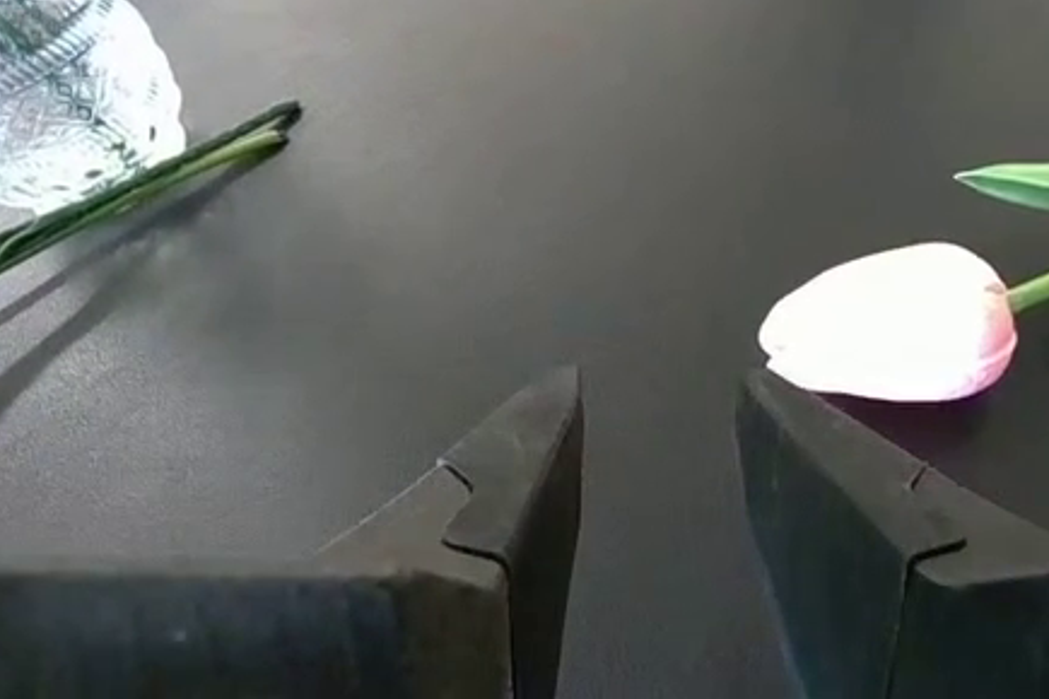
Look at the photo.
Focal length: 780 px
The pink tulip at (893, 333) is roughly 2.9 cm across.
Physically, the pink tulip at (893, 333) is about 4.6 cm in length.
